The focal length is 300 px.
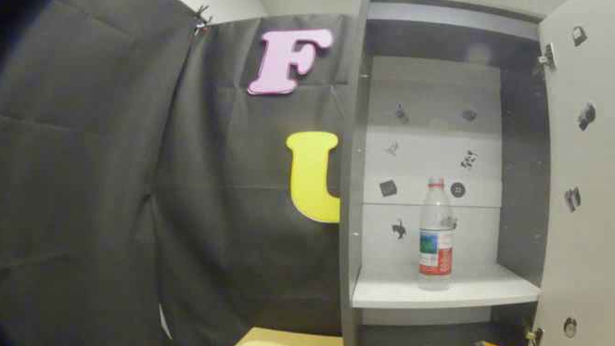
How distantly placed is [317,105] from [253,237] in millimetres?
518

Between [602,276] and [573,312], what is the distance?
3.62 inches

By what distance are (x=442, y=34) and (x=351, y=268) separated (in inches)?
21.96

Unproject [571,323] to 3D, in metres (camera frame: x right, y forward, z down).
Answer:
(0.354, 0.239, 0.244)

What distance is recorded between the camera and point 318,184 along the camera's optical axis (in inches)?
34.67

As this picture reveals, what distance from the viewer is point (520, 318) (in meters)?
0.401

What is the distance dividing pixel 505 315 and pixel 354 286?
0.373 metres

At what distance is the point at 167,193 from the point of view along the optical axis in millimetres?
990

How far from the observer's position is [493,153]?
641 millimetres

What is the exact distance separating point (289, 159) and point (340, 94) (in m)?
0.300

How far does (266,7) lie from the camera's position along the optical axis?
7.901 feet

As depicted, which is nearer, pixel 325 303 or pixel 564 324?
pixel 564 324

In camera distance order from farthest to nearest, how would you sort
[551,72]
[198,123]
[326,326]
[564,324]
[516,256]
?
1. [198,123]
2. [326,326]
3. [516,256]
4. [551,72]
5. [564,324]

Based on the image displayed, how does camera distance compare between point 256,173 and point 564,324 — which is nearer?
point 564,324

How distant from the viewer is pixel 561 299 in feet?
0.927

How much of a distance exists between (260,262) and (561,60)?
3.145 ft

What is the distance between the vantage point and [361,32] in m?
0.467

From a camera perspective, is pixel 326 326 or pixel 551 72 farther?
pixel 326 326

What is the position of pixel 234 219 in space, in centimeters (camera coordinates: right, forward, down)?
(-24.2, 92.8, 15.8)

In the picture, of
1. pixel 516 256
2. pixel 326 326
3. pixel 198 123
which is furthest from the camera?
pixel 198 123

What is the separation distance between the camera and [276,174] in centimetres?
92.8

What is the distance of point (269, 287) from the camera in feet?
2.871

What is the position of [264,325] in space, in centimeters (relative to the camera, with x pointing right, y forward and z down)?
(-18.4, 87.9, 55.8)
